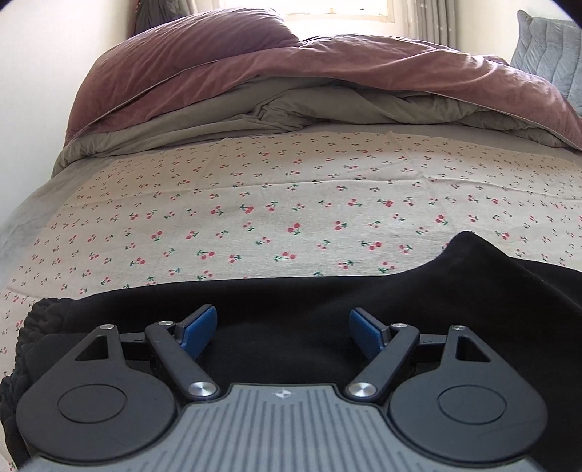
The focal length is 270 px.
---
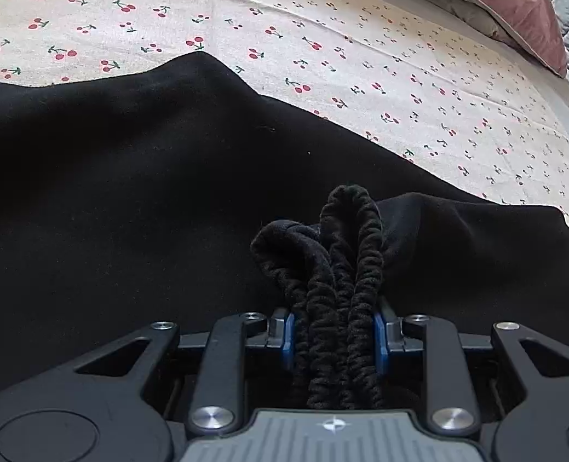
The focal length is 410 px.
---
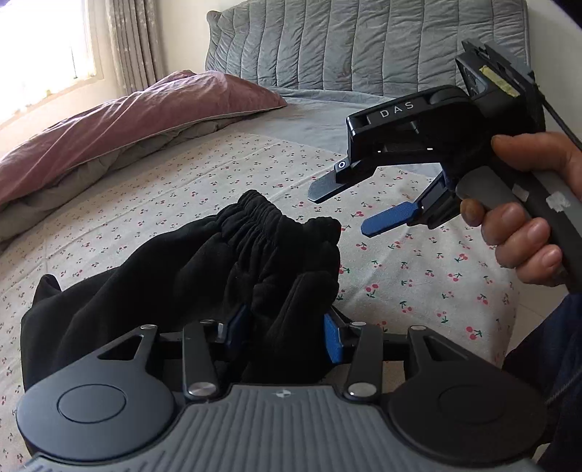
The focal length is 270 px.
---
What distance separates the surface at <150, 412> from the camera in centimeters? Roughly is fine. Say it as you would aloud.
five centimetres

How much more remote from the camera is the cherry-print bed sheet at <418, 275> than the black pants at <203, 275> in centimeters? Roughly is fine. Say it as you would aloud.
nine centimetres

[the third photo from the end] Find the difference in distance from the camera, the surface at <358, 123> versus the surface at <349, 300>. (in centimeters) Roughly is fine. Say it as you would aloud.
thirty-three centimetres

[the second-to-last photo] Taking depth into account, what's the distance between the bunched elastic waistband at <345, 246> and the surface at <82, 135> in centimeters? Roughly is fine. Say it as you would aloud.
eleven centimetres

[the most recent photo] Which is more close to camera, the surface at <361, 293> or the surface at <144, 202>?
the surface at <361, 293>

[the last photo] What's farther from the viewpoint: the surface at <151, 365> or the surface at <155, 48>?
the surface at <155, 48>

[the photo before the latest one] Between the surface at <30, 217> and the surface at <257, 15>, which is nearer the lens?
the surface at <30, 217>

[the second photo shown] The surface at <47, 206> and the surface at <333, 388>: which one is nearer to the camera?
the surface at <333, 388>

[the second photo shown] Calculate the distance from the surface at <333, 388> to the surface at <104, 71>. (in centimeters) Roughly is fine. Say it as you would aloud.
twenty centimetres

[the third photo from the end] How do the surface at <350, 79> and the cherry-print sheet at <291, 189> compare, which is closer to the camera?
the cherry-print sheet at <291, 189>

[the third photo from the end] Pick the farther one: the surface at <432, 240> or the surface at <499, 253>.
the surface at <432, 240>

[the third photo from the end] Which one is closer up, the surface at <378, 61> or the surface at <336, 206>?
the surface at <336, 206>

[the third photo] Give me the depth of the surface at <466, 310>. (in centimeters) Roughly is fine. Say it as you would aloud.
twenty-one centimetres

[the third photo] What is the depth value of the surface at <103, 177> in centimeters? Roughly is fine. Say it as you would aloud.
sixty-one centimetres

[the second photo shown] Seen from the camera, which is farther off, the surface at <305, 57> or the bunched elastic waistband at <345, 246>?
the surface at <305, 57>

